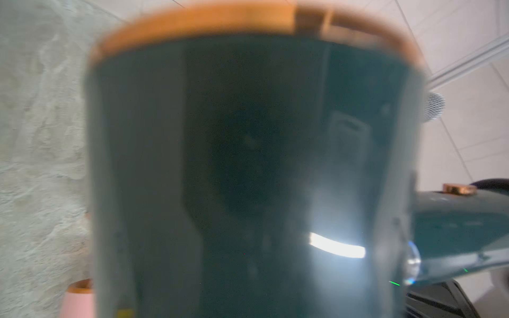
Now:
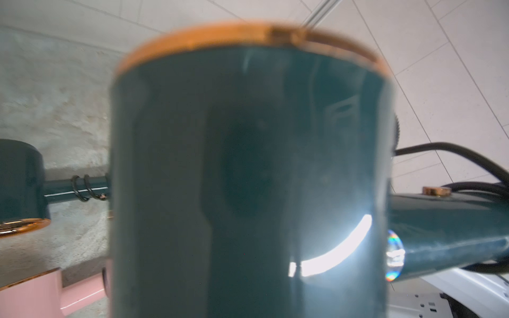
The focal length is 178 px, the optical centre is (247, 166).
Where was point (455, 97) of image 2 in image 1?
out of view
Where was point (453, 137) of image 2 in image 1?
out of view
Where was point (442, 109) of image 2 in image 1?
out of view
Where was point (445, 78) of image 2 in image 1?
out of view
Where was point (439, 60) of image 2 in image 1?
out of view
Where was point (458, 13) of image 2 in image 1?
out of view
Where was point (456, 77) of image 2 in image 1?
out of view
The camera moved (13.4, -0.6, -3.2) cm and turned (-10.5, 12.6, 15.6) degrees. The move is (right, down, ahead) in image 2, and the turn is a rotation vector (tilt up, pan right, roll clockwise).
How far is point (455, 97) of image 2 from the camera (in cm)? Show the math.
Same point in image 1: out of view, so can't triangulate
Estimated depth ≈ 50.3 cm
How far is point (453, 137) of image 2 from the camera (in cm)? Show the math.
Same point in image 1: out of view, so can't triangulate
Estimated depth ≈ 51.5 cm
